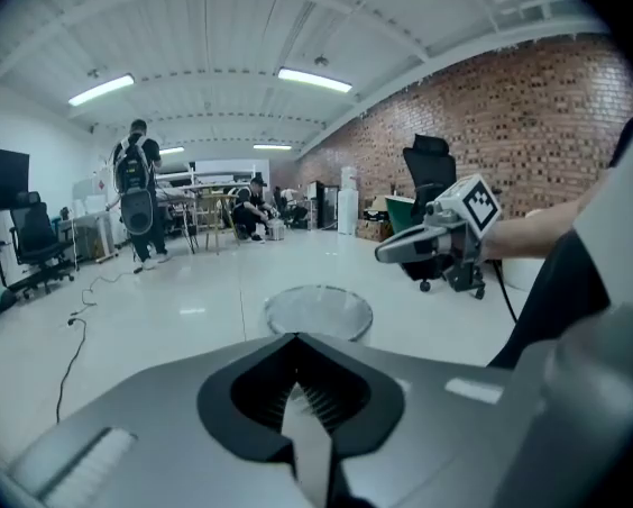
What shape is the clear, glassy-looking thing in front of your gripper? Round
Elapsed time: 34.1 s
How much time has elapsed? 34.1 s
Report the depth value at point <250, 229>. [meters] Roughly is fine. Approximately 2.6 meters.
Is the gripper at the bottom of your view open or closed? It looks closed
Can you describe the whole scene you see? I see a bright indoor workspace with a glossy pale floor, a brick wall on the right and strip lights on a white ceiling. Someone wearing a backpack stands on the left, and another person is crouching farther back near some tables. There are office chairs on both sides, and an arm reaches in from the right beside a device with a black-and-white square marker.
